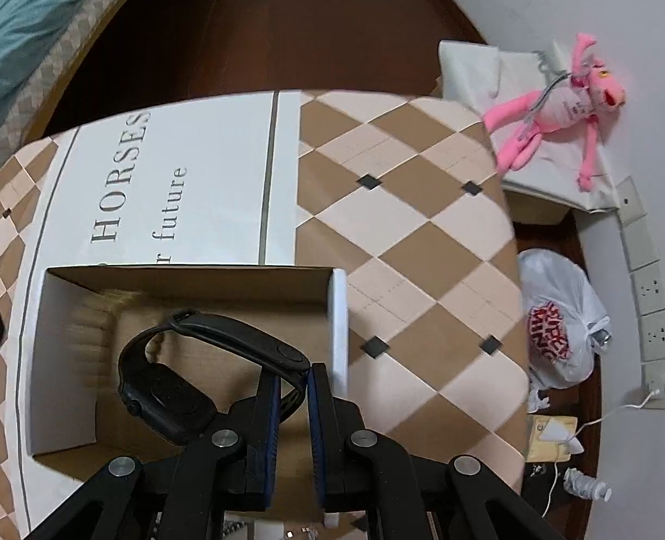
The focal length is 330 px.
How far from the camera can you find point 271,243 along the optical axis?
0.739 ft

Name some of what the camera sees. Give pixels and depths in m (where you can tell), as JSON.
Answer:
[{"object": "pink plush toy", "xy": [561, 119]}, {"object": "black watch", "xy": [166, 397], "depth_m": 0.114}, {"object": "open cardboard box", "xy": [45, 353], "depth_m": 0.134}, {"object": "brown floor", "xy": [273, 0], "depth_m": 1.021}]

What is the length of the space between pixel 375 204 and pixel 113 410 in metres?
0.239

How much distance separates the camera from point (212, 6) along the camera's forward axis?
1.021 metres

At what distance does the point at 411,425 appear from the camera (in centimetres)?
19.1

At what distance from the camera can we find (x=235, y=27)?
0.956 meters

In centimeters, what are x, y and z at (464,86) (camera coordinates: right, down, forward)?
(29.5, -39.7, 60.8)

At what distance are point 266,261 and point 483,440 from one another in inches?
7.59

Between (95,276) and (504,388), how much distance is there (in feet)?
0.892

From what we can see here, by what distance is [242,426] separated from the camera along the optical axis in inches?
3.29

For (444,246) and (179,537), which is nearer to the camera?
(179,537)

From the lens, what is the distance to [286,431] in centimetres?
18.3

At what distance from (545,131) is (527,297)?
0.353m

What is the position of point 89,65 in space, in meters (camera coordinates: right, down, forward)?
(-0.961, -0.881, 0.914)

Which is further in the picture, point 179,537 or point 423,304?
point 423,304

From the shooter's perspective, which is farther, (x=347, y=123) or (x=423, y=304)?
(x=347, y=123)

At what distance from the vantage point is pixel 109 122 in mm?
263

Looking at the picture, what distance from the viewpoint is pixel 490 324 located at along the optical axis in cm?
21.2
